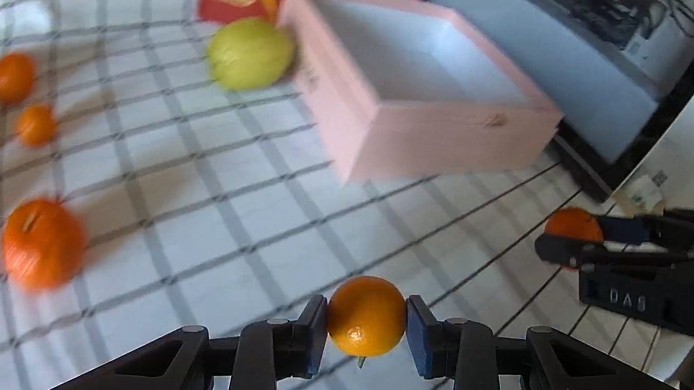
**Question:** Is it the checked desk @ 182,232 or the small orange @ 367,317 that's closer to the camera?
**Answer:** I'd say the small orange.

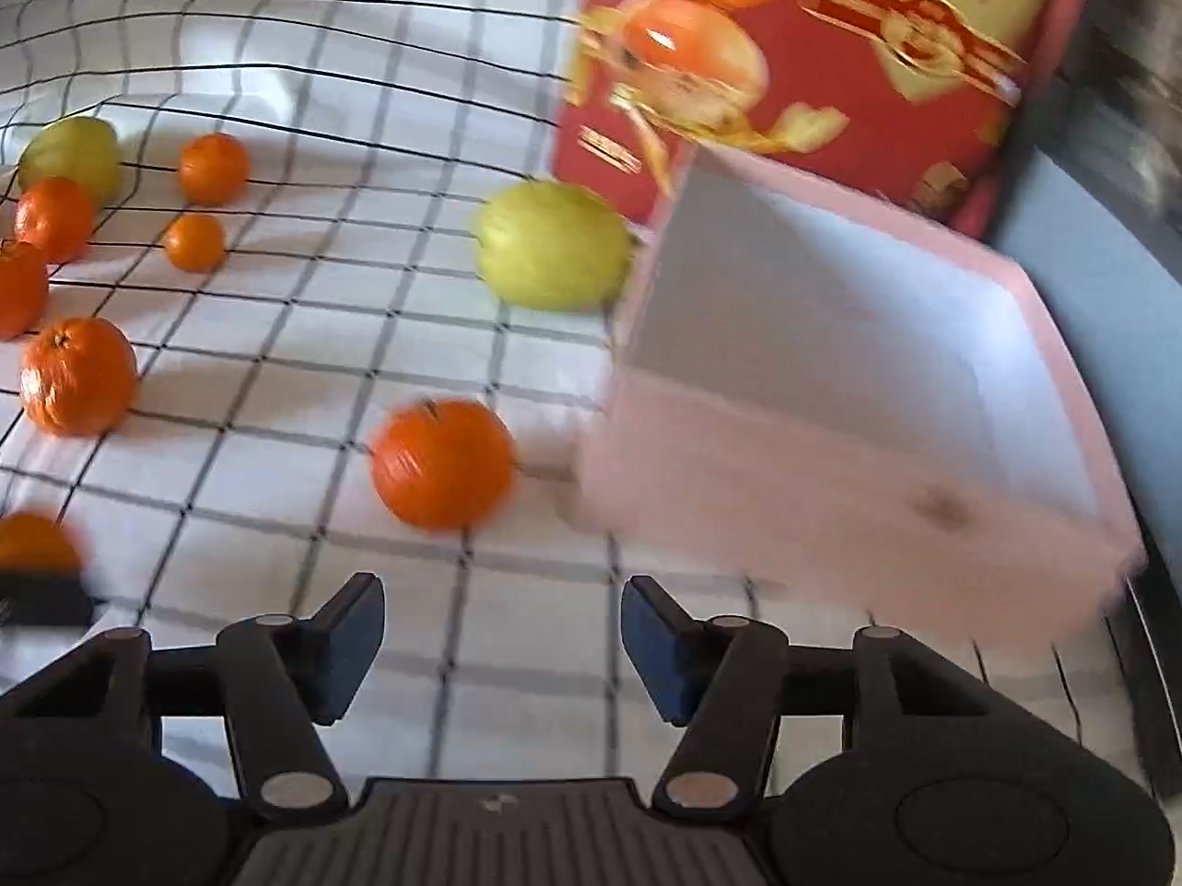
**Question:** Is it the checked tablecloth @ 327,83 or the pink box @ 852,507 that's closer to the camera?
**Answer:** I'd say the pink box.

